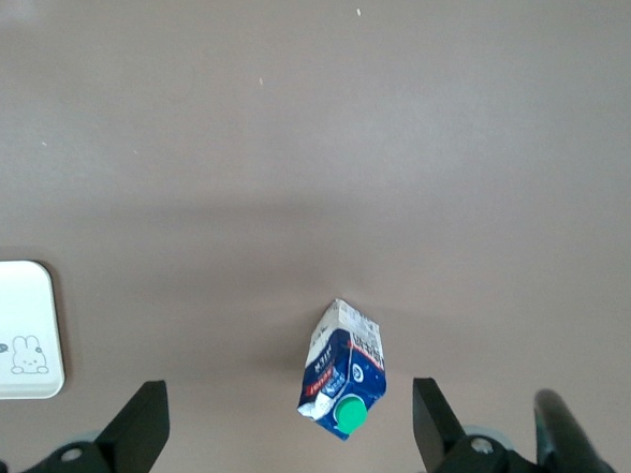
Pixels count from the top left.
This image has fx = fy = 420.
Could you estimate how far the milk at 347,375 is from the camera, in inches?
16.5
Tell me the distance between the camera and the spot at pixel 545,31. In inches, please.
20.9
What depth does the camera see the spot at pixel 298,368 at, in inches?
24.7
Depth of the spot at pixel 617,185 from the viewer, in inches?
22.0
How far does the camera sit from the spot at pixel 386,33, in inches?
21.4
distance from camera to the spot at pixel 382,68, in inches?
21.7
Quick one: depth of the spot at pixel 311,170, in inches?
22.8
